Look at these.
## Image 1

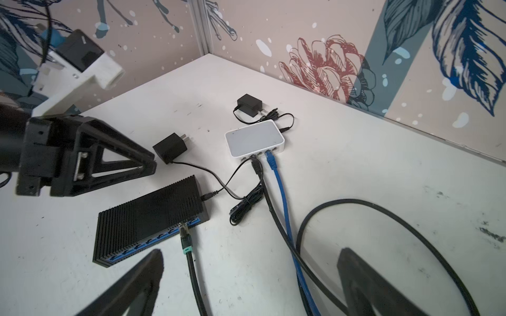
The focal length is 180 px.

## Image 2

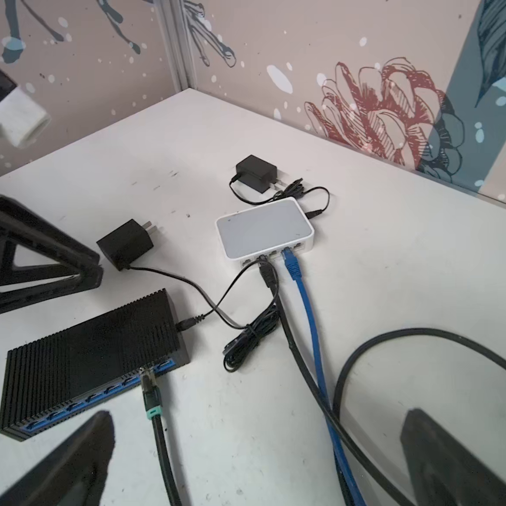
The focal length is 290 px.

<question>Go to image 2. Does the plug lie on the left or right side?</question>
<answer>left</answer>
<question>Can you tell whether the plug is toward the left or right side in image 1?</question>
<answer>left</answer>
